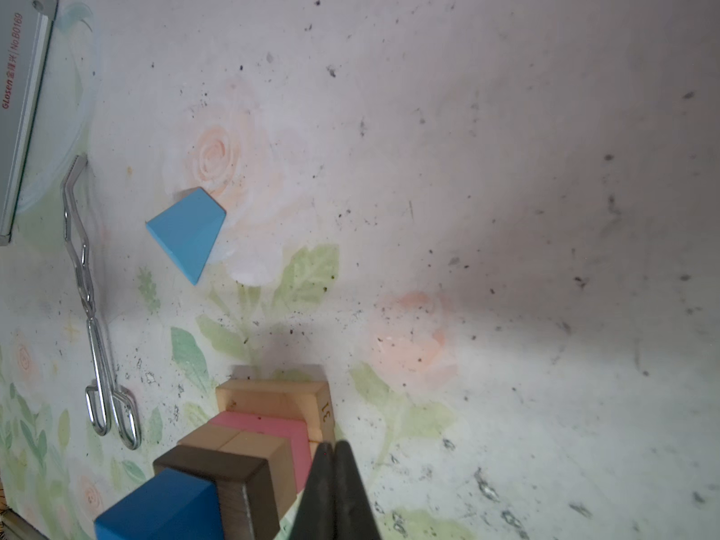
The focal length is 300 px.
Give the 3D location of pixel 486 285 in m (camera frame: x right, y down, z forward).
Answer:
(0.051, 0.007, 0.130)

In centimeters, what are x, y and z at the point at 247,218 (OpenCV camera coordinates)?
(-6.8, -2.8, 17.5)

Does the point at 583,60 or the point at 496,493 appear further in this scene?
the point at 496,493

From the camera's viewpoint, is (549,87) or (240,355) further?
(240,355)

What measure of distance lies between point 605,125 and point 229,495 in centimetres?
18.4

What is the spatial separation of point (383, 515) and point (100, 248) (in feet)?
0.926

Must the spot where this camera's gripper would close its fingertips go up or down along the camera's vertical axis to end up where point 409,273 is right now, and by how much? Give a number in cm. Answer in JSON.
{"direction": "up", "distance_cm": 5.3}

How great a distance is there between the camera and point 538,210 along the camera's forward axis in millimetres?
122

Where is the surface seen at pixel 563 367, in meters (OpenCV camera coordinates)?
(0.077, 0.036, 0.123)

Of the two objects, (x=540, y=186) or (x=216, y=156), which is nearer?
(x=540, y=186)

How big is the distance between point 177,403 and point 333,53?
0.784 ft

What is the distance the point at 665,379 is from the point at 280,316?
162mm

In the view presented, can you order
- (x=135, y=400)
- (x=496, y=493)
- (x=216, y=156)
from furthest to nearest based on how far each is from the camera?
(x=135, y=400)
(x=216, y=156)
(x=496, y=493)

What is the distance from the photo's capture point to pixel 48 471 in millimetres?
328

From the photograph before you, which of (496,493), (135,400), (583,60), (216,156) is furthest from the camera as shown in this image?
(135,400)

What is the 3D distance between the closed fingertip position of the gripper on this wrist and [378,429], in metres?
0.069

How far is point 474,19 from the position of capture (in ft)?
0.410

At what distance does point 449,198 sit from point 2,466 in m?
0.716

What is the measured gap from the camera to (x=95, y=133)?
226 mm

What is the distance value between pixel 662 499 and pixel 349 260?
14.4 centimetres

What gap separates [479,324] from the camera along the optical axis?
0.133m

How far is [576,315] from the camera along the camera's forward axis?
120mm

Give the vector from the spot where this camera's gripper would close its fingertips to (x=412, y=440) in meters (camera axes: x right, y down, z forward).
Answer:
(0.035, 0.023, 0.056)

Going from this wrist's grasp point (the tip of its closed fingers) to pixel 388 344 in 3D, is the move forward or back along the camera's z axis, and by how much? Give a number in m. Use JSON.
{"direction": "forward", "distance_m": 0.058}

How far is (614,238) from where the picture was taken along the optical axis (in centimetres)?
11.4

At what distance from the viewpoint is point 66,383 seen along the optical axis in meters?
0.286

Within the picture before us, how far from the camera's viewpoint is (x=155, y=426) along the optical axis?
23.0 centimetres
